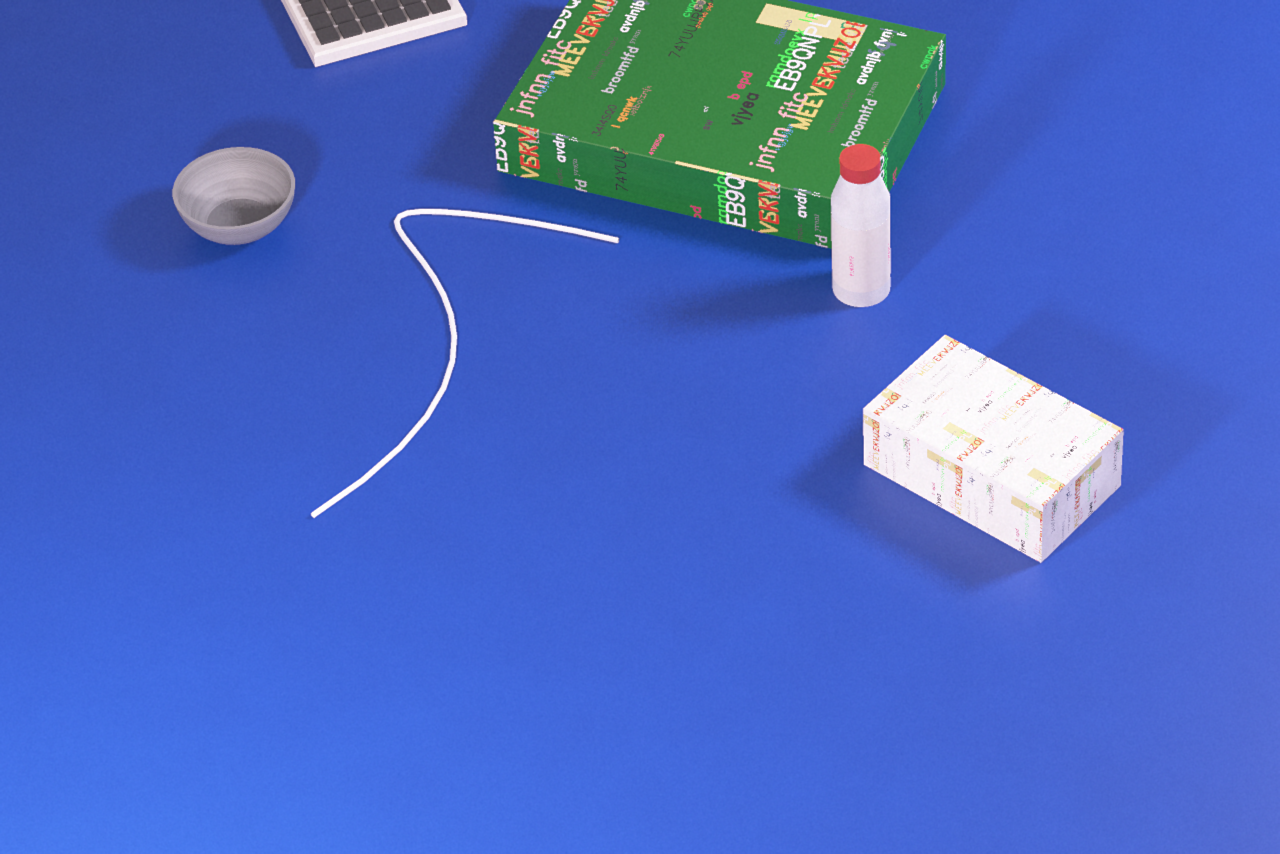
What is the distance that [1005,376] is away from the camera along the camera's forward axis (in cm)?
305.7

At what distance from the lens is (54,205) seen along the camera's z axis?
10.900 ft

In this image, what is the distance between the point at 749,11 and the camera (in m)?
3.369

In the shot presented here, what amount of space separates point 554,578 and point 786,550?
0.547ft

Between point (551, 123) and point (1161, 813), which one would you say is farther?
point (551, 123)

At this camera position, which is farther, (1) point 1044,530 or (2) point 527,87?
(2) point 527,87

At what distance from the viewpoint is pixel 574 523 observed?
3054 mm

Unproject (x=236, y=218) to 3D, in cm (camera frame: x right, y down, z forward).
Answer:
(-31.3, -16.2, 329.6)

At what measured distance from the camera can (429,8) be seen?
11.317 ft

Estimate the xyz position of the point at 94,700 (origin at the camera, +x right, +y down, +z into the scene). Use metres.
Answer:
(-0.380, 0.190, 2.955)

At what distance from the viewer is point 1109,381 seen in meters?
3.132

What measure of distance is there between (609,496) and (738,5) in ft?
1.642

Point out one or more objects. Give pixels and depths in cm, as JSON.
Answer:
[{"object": "bottle", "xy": [860, 229], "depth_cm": 314.4}]

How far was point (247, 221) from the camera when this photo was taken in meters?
3.293

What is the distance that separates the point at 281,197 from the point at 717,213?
0.339 metres

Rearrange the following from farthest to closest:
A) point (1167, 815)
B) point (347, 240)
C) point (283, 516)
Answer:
point (347, 240)
point (283, 516)
point (1167, 815)

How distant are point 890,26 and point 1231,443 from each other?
18.98 inches

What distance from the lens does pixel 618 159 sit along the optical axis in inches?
128.59
